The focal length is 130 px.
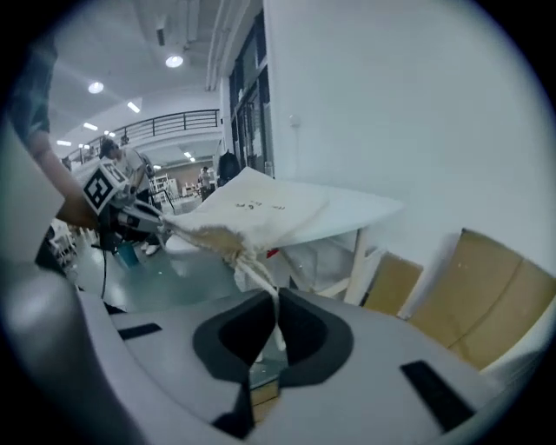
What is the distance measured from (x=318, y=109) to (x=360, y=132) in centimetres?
37.7

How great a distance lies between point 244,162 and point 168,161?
3.76 m

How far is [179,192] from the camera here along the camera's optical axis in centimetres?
465.2

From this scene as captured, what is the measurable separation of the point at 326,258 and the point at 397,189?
489 millimetres

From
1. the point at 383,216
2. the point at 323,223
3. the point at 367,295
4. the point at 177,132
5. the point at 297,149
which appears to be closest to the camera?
the point at 323,223

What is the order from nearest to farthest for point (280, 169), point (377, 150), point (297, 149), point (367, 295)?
point (377, 150)
point (367, 295)
point (297, 149)
point (280, 169)

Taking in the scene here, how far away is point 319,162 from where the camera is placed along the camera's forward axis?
2.720 ft

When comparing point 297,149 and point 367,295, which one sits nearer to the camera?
point 367,295

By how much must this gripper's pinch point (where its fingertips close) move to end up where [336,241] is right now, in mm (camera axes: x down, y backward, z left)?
(39, -506, -293)

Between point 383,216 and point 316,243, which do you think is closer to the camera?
point 383,216

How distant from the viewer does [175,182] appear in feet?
14.69

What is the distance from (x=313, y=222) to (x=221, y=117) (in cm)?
567.6

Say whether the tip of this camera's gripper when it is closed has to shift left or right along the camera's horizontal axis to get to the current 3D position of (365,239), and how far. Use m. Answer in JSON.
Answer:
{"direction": "right", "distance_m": 0.315}

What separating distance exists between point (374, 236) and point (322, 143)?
0.65 m

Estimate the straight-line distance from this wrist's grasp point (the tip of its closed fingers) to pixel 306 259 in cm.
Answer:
79.3

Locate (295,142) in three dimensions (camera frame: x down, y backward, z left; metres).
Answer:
(-0.669, -0.981, -0.141)

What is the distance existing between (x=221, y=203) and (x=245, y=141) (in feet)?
11.47

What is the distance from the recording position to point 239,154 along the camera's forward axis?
12.203 ft

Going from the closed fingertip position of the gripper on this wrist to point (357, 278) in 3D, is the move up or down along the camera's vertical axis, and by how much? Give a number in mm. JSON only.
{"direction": "down", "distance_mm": 188}

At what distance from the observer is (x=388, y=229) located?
1.757 feet

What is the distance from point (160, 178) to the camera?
4.12 meters

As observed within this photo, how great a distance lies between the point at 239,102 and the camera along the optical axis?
2.66 m

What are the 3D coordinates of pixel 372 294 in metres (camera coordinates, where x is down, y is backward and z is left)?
(0.410, -0.598, -0.534)

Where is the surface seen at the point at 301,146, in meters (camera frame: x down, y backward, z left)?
(-0.598, -0.935, -0.181)

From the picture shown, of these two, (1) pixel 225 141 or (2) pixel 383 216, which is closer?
(2) pixel 383 216

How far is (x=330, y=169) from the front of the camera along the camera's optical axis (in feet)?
2.51

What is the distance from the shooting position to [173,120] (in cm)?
360.9
